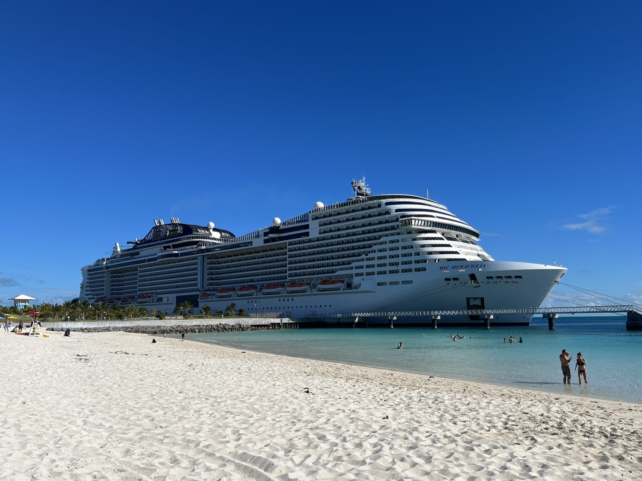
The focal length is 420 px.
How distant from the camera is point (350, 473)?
235 inches

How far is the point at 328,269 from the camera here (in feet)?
252

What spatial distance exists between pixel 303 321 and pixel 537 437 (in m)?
70.5

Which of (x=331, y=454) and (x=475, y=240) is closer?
(x=331, y=454)

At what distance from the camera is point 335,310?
2837 inches

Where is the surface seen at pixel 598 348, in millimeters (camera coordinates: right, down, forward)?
(22693, 8870, 34562)

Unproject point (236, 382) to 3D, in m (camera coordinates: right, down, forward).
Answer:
(-2.91, 4.87, 14.48)

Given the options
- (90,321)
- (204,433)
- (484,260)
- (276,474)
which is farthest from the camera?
(90,321)

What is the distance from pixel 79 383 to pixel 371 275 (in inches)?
2208

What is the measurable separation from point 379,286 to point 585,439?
57.7 metres

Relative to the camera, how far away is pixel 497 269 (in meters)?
53.2

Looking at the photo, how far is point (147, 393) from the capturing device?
11.8m

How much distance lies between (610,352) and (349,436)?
105ft

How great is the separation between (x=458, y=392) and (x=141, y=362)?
49.1ft

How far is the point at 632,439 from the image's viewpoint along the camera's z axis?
322 inches

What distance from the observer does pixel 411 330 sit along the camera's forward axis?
61.0m

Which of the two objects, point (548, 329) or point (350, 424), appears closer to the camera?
point (350, 424)

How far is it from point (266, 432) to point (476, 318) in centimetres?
5753

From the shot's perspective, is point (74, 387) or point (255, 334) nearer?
point (74, 387)

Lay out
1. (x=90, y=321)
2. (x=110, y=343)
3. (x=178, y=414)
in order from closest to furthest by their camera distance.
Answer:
(x=178, y=414), (x=110, y=343), (x=90, y=321)

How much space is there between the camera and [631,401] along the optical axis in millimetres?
13789

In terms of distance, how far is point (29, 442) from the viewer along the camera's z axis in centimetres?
698

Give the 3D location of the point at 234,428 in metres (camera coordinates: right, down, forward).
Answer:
(-1.70, 3.69, 8.30)
